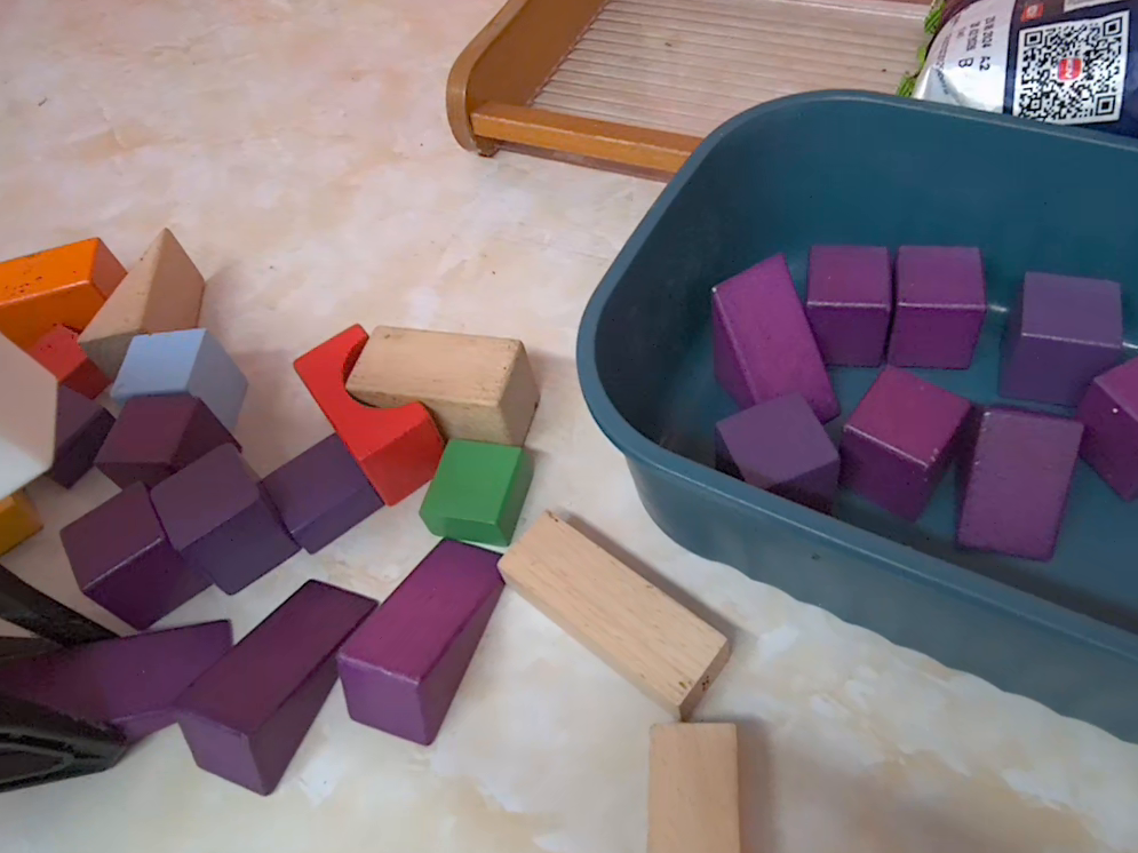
The purple brick at (247, 709) — how wide is it in reality?
1. 0.155 meters 2. 0.332 meters 3. 0.072 meters 4. 0.034 meters
4. 0.034 meters
Give me the width of the green block, please.
1. 0.018 meters 2. 0.033 meters
2. 0.033 meters
Seen from the camera, which is farther off, the purple brick at (247, 709) or the green block?
1. the green block 2. the purple brick
1. the green block
